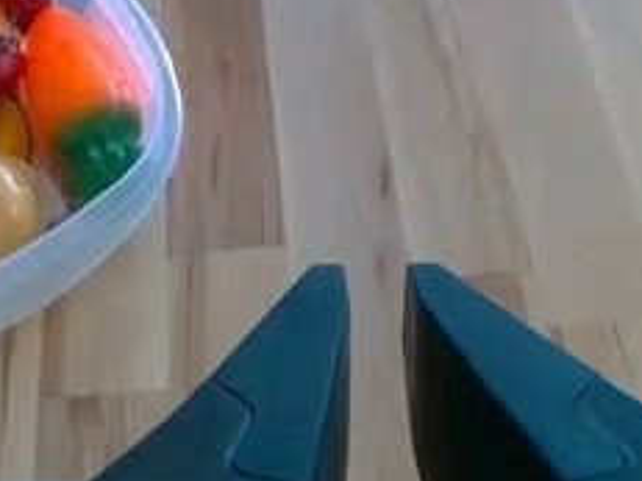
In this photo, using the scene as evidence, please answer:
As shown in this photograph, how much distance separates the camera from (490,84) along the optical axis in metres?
0.372

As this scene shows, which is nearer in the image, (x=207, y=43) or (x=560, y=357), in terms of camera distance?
(x=560, y=357)

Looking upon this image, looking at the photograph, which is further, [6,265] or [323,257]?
[323,257]

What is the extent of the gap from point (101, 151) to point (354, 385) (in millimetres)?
117

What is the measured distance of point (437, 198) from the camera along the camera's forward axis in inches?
13.55

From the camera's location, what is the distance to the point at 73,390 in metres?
0.304

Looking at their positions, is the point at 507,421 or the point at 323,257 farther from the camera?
the point at 323,257

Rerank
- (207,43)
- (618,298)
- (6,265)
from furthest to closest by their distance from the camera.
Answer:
(207,43) > (618,298) > (6,265)

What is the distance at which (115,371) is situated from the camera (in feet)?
1.010

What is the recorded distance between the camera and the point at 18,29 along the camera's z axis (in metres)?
0.340

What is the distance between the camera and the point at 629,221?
34.3 cm

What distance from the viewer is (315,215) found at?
339 mm

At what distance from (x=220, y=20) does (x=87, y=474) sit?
0.194 m

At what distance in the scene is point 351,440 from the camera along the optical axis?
30.0cm

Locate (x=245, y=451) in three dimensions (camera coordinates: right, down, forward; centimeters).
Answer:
(-0.5, 1.4, 6.4)

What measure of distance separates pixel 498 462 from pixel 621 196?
29.6cm

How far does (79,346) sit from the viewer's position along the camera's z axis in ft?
1.022

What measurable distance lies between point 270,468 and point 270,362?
1.7 cm

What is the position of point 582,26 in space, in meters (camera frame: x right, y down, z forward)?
(0.114, -0.094, 0.389)

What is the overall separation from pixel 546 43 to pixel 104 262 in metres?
0.206

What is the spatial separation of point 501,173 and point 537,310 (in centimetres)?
5.7

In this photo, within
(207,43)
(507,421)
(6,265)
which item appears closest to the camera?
(507,421)

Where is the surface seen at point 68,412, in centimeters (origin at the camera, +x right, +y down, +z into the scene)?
(-8.4, 5.6, 30.1)
